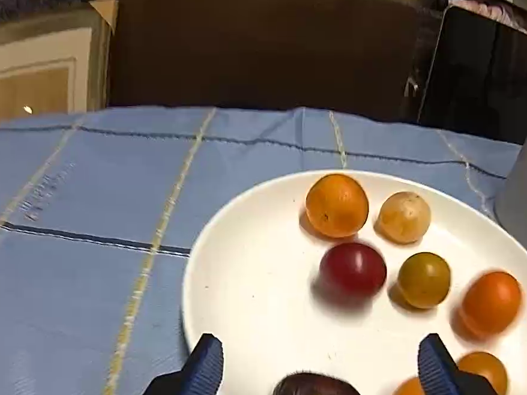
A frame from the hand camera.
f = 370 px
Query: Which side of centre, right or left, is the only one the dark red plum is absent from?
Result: left
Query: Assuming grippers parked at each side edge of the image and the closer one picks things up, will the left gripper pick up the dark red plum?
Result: no
